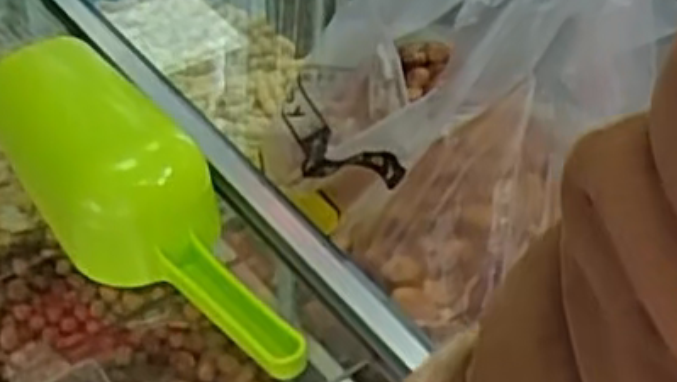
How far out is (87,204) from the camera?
49.0 centimetres

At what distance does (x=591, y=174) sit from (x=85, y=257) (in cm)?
31.1

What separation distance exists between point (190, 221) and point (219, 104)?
45.6 centimetres

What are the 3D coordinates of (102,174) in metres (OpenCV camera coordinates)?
(-0.110, -0.008, 0.494)

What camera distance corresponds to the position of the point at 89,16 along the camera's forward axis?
61.9cm

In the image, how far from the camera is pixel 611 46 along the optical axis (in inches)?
23.90

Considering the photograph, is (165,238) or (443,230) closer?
(165,238)

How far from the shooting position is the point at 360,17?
22.69 inches

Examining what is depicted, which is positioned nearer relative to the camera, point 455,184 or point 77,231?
point 77,231

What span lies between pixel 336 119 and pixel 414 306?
0.122 m

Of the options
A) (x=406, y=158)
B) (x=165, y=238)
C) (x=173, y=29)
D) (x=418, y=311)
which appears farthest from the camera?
(x=173, y=29)

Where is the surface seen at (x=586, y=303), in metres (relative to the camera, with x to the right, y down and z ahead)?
(0.059, 0.027, 0.253)

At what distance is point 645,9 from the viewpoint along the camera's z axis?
0.588 metres

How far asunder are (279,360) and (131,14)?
73.4cm

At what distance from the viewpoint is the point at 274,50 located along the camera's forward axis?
3.512 feet

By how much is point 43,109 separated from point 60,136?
22mm

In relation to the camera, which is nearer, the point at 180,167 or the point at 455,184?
the point at 180,167

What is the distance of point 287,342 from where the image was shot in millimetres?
446

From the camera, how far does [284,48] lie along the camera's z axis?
106.9 centimetres

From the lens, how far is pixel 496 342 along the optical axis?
0.947ft

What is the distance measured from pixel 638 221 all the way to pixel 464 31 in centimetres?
26.5

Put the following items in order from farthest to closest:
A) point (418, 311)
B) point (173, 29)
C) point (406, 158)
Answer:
point (173, 29) → point (418, 311) → point (406, 158)

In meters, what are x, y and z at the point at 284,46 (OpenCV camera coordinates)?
(-0.055, -0.146, 1.070)
